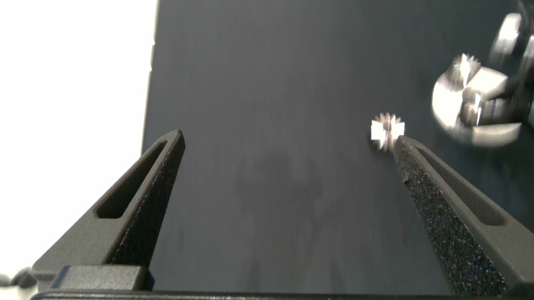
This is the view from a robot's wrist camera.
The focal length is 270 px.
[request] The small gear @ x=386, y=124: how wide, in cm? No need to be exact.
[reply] Approximately 5 centimeters
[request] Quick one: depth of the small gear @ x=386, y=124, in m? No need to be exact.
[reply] Approximately 0.42 meters
